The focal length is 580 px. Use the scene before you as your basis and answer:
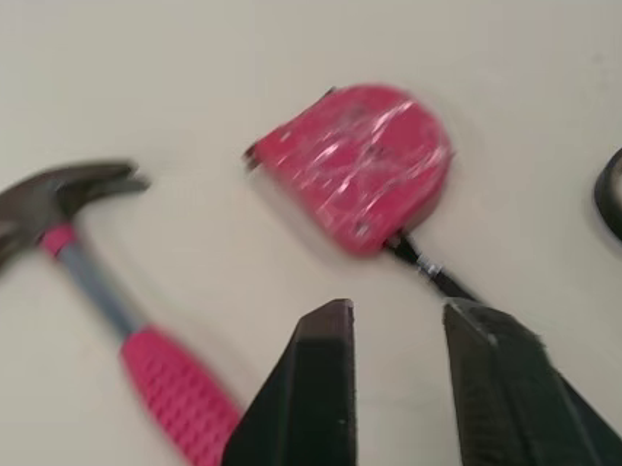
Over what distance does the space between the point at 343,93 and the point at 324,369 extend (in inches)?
6.25

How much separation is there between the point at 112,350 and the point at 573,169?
17.8cm

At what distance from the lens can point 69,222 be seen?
21.6cm

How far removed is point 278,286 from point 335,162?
0.155ft

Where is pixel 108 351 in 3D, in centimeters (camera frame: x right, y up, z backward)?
(-7.0, -4.1, -20.1)

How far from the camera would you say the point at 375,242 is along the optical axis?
7.57 inches

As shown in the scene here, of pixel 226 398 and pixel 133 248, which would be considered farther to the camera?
pixel 133 248

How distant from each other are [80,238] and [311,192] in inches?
3.44

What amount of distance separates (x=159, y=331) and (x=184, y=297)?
0.01 m

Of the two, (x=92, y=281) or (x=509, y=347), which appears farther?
(x=92, y=281)

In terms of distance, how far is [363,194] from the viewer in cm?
19.4

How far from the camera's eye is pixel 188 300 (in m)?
0.20

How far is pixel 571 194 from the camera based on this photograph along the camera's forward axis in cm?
20.4

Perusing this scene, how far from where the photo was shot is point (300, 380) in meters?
0.07

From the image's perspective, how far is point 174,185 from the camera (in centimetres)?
22.2

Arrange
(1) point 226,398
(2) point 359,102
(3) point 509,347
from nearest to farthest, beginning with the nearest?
1. (3) point 509,347
2. (1) point 226,398
3. (2) point 359,102

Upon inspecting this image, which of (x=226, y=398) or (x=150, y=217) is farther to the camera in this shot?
(x=150, y=217)

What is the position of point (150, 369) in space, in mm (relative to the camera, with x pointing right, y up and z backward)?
(-51, -44, -185)

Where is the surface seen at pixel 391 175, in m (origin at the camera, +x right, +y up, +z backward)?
(0.027, 0.019, -0.195)

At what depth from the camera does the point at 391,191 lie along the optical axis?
0.19 m

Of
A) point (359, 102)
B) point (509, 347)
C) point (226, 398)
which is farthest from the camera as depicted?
point (359, 102)

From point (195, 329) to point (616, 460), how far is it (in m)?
0.15

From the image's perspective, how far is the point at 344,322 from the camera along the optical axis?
78mm
